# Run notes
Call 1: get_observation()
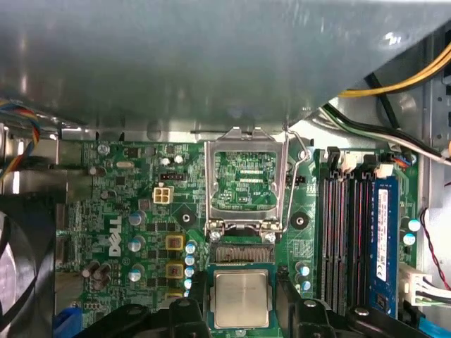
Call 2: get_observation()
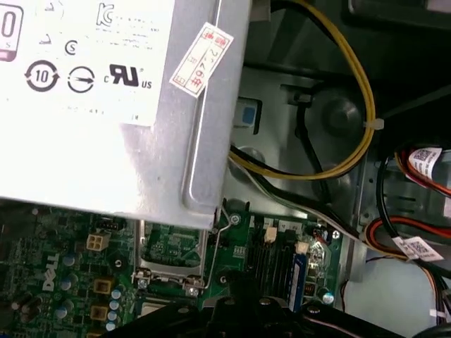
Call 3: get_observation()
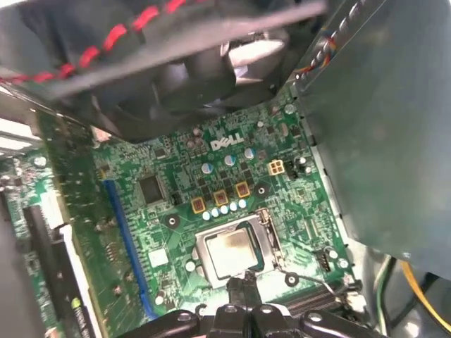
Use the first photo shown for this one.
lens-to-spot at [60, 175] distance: 15.3 centimeters.
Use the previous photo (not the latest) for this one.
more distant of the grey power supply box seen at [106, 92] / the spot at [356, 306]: The spot at [356, 306].
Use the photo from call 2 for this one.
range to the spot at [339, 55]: 17.4 centimeters.
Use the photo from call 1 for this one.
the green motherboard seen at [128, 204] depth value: 18.4 centimeters.
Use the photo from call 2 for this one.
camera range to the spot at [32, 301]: 18.9 centimeters.
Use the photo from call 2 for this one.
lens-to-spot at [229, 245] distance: 19.9 centimeters.
